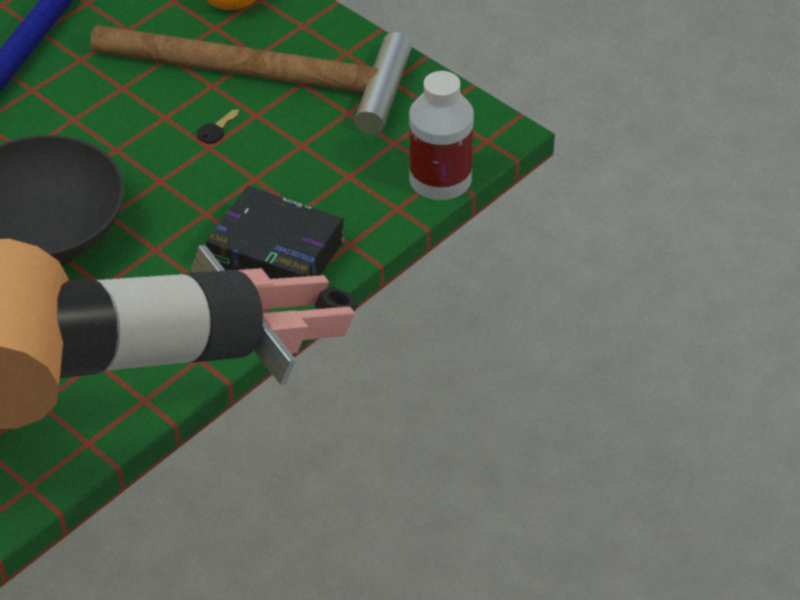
Question: What distance is the hammer @ (273,65) from the camera at?
a: 0.90m
b: 0.46m
c: 1.75m
Answer: c

Question: How far is the hammer @ (273,65) from the bowl @ (58,194)?
a: 0.11m
b: 0.05m
c: 0.23m
Answer: c

Question: Kindly provide the distance between the key @ (215,129) and the spot at pixel (43,173).
a: 0.26m
b: 0.16m
c: 0.09m
d: 0.06m
Answer: b

Question: Less than 3m between the lens and the key @ (215,129)?
a: Yes
b: No
Answer: a

Question: how far away is the bowl @ (58,194) from the camera in this shot
a: 1.67m
b: 3.52m
c: 0.79m
Answer: a

Question: How far into the scene is the bottle @ (440,139), counting from the camera?
a: 13.44m
b: 6.63m
c: 1.62m
d: 3.27m
Answer: c

